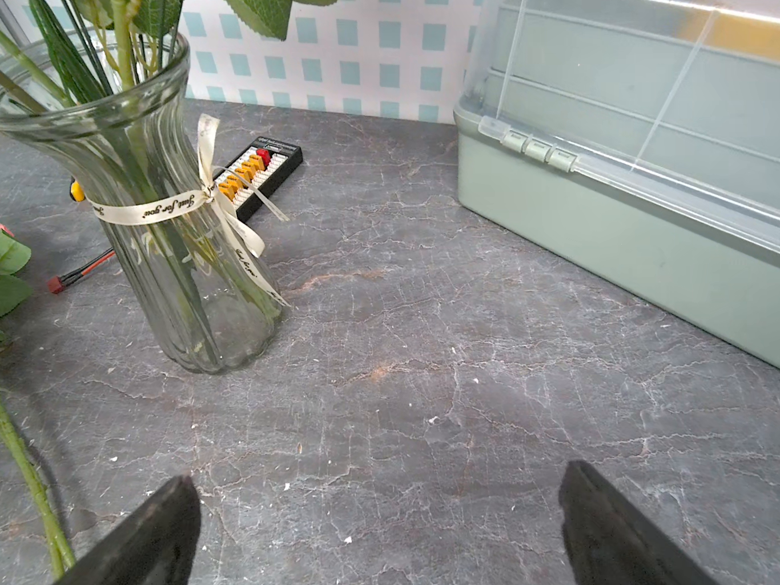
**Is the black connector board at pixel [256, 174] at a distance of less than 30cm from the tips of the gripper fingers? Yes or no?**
no

